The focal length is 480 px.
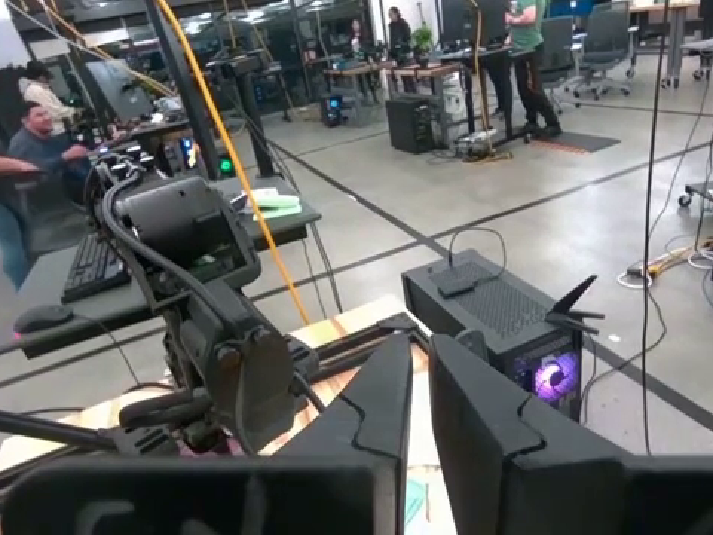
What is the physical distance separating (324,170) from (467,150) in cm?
152.3

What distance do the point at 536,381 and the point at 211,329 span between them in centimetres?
103.3

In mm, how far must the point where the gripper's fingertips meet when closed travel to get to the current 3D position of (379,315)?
892

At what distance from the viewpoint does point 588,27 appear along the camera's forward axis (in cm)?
536.7

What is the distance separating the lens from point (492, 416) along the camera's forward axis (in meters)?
0.07

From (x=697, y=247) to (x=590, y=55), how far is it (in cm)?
382.5

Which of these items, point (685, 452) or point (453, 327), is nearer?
point (453, 327)

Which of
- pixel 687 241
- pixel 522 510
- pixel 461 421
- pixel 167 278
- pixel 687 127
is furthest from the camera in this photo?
pixel 687 127

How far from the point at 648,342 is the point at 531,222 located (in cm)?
144.9

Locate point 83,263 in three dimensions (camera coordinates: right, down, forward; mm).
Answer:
(-747, -10, 1357)

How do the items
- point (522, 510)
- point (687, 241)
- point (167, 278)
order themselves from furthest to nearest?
point (687, 241)
point (167, 278)
point (522, 510)

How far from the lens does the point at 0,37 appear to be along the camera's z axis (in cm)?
459.2

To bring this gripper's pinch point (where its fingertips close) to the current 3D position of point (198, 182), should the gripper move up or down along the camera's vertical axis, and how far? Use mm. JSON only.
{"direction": "up", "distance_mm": 81}

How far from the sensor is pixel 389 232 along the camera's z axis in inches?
140.86

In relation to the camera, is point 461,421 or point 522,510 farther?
point 461,421

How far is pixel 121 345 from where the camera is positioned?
285.7 cm

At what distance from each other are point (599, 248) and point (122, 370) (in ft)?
9.14

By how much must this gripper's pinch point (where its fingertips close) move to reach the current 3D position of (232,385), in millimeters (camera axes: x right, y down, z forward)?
(-96, 58, 209)

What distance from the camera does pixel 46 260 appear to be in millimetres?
1503

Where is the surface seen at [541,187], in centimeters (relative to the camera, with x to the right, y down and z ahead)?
(148.2, -63.5, 379.8)

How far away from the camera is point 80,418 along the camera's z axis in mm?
874

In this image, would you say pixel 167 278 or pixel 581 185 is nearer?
pixel 167 278

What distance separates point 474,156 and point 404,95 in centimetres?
111.2

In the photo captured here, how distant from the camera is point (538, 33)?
4495 mm

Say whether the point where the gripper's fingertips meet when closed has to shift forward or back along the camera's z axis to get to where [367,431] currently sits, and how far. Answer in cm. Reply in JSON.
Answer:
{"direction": "back", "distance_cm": 4.5}

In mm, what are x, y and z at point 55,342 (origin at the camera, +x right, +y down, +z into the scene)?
(-665, 167, 1095)

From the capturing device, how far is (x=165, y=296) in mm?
333
